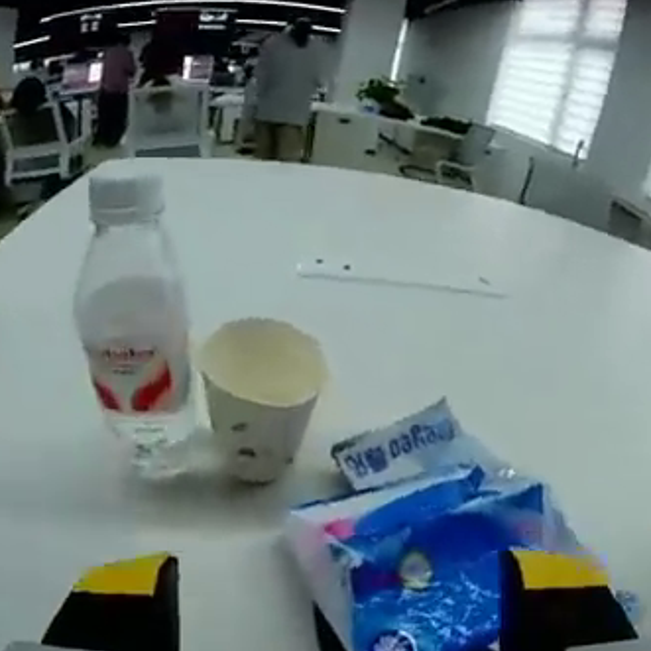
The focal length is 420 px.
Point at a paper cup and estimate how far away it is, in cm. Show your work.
Pixel: (260, 368)
Edges: (208, 410), (322, 386)
Apparent size = sqrt((322 - 208)^2 + (410 - 386)^2) = 116 px
Physical size: about 6.0 cm
Depth = focal length * physical size / apparent size = 420 * 6.0 / 116 = 21.7 cm
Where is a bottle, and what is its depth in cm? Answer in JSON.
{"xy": [130, 297], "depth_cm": 15.7}
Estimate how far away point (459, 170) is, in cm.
270.5
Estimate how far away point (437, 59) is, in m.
4.407
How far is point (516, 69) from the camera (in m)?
3.120
